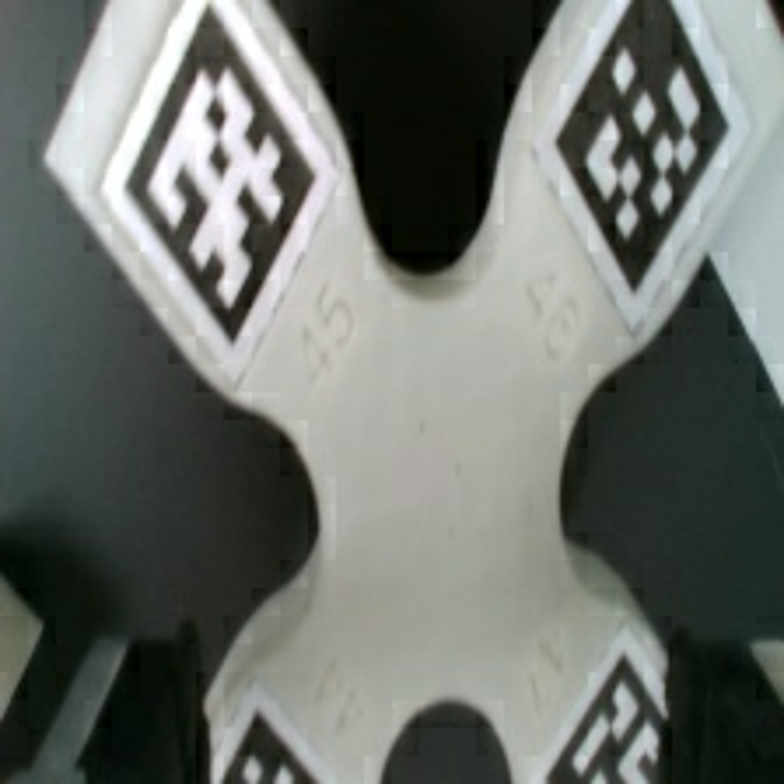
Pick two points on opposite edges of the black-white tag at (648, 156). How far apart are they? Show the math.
True span ~ 2.7 cm
Edge pixels: (558, 111), (714, 190)
Span in pixels = sqrt((714 - 558)**2 + (190 - 111)**2) = 175 px
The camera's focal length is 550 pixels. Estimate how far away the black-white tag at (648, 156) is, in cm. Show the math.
Distance = focal length * true span / span in pixels = 550 * 2.7 / 175 = 8.5 cm
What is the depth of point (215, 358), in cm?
8.6
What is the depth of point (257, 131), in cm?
8.2
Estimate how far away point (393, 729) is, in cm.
9.8
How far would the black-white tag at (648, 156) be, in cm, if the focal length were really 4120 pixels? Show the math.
Distance = focal length * true span / span in pixels = 4120 * 2.7 / 175 = 63.6 cm
